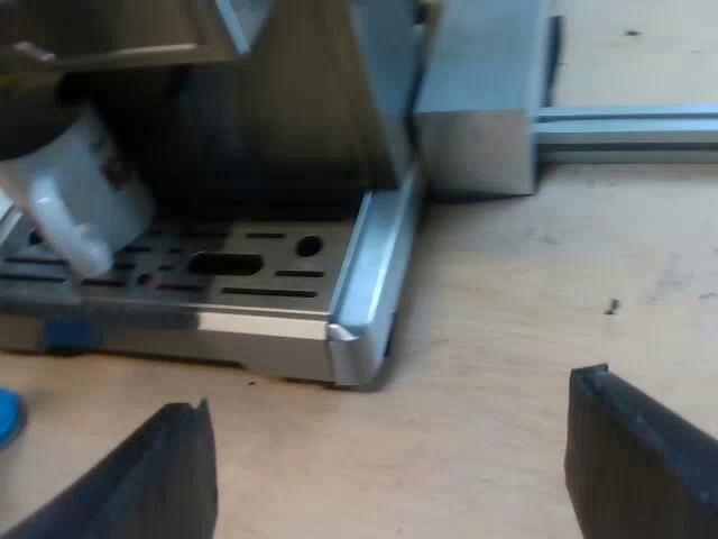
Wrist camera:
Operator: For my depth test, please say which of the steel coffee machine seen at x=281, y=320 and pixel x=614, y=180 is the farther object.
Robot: pixel x=614, y=180
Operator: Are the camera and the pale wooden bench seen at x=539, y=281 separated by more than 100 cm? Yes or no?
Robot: no
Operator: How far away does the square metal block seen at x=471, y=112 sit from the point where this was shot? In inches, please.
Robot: ~18.1 in
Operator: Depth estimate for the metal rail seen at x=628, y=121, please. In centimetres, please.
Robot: ~48.9 cm
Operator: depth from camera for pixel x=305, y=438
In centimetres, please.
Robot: ~42.3 cm
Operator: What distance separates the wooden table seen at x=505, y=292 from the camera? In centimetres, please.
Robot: ~46.0 cm
